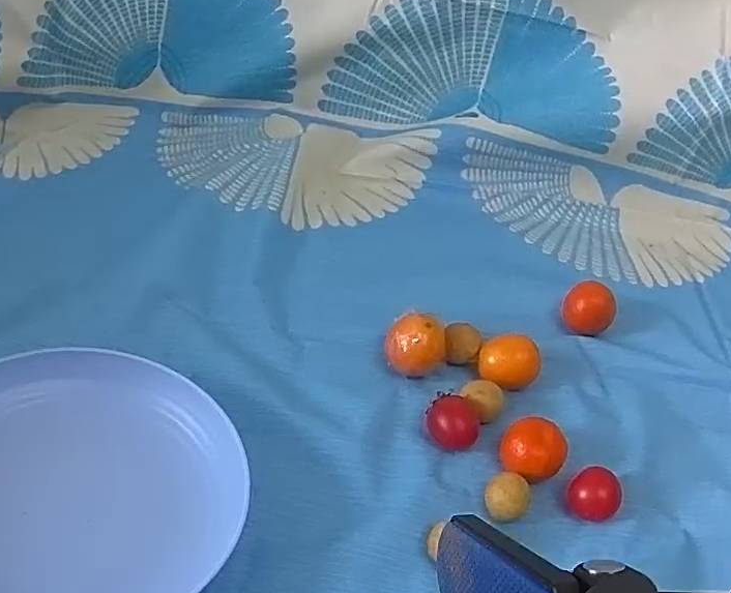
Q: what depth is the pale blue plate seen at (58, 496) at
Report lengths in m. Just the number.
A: 0.363
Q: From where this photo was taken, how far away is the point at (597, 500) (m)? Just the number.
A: 0.397
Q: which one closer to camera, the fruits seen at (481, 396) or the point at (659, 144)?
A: fruits seen at (481, 396)
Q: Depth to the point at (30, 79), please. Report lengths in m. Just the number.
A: 0.644
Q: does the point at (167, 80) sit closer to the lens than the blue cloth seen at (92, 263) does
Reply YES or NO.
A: NO
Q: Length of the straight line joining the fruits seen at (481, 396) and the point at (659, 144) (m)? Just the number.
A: 0.328
